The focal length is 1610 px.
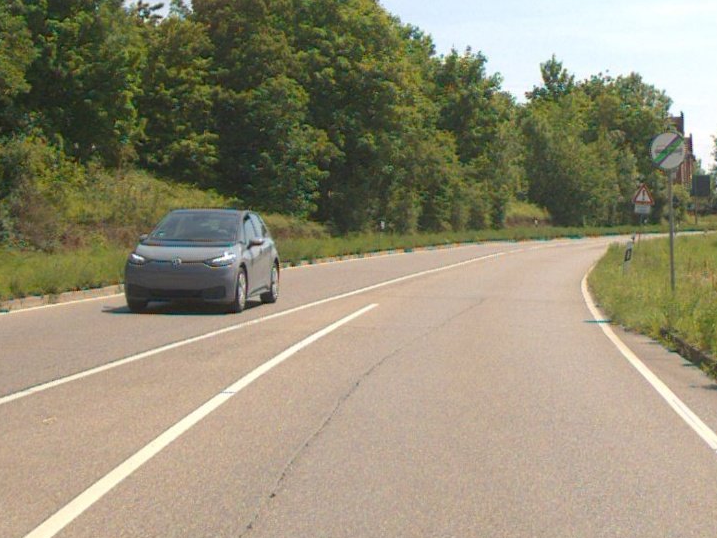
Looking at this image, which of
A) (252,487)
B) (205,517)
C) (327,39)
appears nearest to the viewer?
(205,517)

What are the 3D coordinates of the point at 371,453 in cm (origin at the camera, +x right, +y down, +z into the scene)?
(9, 114, 1052)

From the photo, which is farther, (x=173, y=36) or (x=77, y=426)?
(x=173, y=36)

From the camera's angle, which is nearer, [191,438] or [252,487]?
[252,487]

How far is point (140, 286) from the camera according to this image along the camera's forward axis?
31.4 metres

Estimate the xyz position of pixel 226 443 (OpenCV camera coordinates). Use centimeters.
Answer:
(-88, 112, 1099)

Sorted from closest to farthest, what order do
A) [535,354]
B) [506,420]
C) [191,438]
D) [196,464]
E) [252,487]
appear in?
[252,487]
[196,464]
[191,438]
[506,420]
[535,354]

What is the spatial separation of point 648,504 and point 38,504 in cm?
326

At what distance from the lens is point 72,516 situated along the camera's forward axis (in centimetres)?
837

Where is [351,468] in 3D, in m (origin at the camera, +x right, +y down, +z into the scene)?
(-0.04, 1.17, 10.06)

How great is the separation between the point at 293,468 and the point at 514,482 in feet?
4.55

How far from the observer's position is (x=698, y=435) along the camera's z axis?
11433 mm

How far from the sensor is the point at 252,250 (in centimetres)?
2591

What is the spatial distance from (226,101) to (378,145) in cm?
948

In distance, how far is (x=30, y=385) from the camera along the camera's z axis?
14.8 m

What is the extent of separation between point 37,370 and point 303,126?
2250 inches

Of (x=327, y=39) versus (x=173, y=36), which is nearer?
(x=173, y=36)

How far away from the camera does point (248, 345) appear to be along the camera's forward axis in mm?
19372

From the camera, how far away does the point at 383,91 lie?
7488cm

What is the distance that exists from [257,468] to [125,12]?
47.6 m

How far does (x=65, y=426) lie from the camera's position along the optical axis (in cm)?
1179

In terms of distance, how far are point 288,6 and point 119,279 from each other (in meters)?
42.0

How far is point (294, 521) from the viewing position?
8.26m
